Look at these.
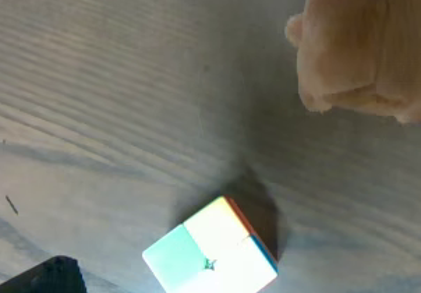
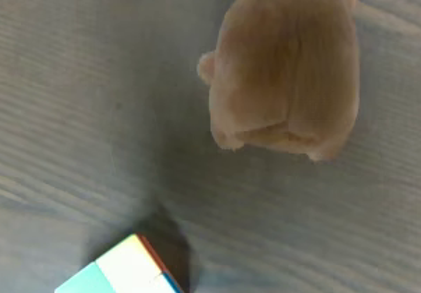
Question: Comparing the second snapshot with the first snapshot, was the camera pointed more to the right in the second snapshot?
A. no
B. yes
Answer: B

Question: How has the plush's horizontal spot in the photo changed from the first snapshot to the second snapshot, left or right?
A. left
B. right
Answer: A

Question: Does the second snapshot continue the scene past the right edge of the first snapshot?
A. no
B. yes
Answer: B

